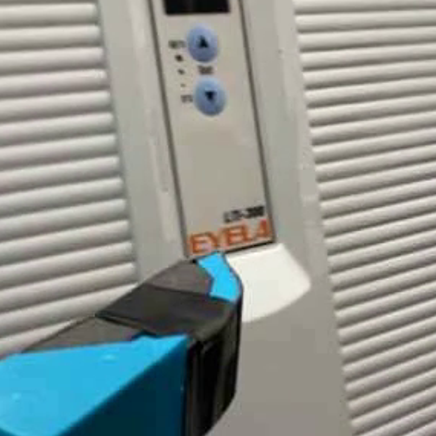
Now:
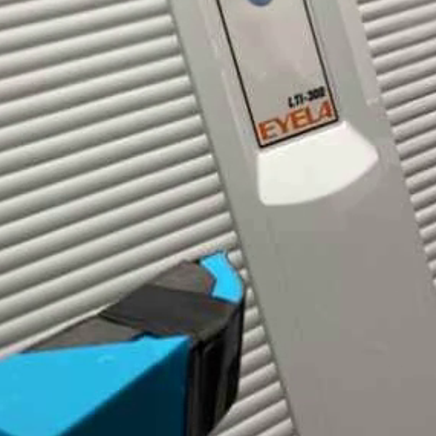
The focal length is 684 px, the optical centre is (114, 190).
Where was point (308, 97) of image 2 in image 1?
[246, 214]
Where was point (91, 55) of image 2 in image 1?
[18, 144]
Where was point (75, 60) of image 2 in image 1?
[1, 147]
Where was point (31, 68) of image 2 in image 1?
out of view
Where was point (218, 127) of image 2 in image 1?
[144, 236]
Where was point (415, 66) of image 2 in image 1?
[361, 196]
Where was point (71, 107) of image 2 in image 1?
out of view
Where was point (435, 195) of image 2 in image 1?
[365, 331]
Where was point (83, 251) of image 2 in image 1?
out of view
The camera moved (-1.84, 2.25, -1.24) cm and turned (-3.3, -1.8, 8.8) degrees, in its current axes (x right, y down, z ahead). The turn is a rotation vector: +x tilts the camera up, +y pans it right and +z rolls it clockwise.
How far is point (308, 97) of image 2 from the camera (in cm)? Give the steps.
Match in image 1: (246, 214)
Lens distortion: small
With the camera's turn undone = (246, 214) rotated by (3.3, 1.8, -8.8) degrees = (268, 152)
Disparity in y = 152 − 97 = 55 px
Pixels from centre = 152 − 190 = -38 px
Depth = (focal length × move down − pixels from centre × move ahead) ÷ disparity = (684 × 2.25 − (-38) × (-1.24)) ÷ 55 = (1539 − 47.12) ÷ 55 = 1491.88 ÷ 55 = 27.1 cm
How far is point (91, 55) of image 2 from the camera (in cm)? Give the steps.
Match in image 1: (18, 144)
Lens distortion: small
With the camera's turn undone = (18, 144) rotated by (3.3, 1.8, -8.8) degrees = (30, 118)
Disparity in y = 118 − 55 = 63 px
Pixels from centre = 118 − 190 = -72 px
Depth = (focal length × move down − pixels from centre × move ahead) ÷ disparity = (684 × 2.25 − (-72) × (-1.24)) ÷ 63 = (1539 − 89.28) ÷ 63 = 1449.72 ÷ 63 = 23.0 cm
